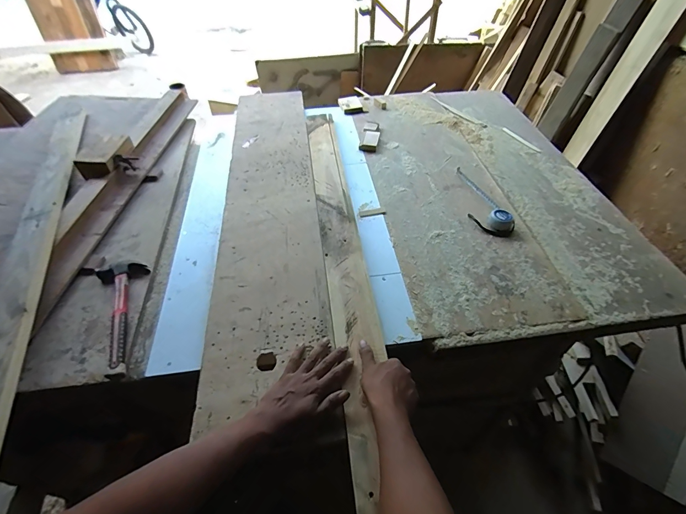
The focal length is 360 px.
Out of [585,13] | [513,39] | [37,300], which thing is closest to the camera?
[37,300]

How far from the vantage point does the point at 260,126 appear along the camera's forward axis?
1.184 meters

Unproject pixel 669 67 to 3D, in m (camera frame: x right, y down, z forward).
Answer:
(1.153, -0.671, 1.269)

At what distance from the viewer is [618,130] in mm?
1496

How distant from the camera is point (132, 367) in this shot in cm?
65.6

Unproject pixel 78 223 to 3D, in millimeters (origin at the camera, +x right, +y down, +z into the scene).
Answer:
(-619, -78, 842)

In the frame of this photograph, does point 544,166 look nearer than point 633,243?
No

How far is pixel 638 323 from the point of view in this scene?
702 millimetres

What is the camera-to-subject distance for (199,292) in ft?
2.443

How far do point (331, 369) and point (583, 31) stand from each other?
1.889 meters

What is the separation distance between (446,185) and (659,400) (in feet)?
3.263

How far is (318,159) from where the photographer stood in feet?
3.432

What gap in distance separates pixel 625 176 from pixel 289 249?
59.81 inches

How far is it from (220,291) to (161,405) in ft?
1.019

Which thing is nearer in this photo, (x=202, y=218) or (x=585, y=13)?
(x=202, y=218)

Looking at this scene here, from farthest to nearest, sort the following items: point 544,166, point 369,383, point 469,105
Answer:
point 469,105, point 544,166, point 369,383

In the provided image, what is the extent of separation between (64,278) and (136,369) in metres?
0.278

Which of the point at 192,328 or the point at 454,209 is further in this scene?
the point at 454,209

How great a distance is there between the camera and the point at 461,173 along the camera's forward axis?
102.1cm

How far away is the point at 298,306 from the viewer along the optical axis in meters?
0.701

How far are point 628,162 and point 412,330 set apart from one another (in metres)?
1.425

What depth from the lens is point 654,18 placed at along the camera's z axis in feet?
4.196

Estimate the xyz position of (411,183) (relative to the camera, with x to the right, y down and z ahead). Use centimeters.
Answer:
(19.1, -20.3, 99.9)
